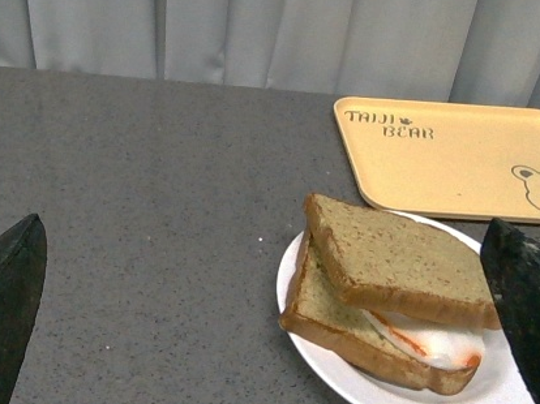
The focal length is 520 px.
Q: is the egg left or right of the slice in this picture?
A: right
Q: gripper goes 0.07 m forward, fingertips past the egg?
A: No
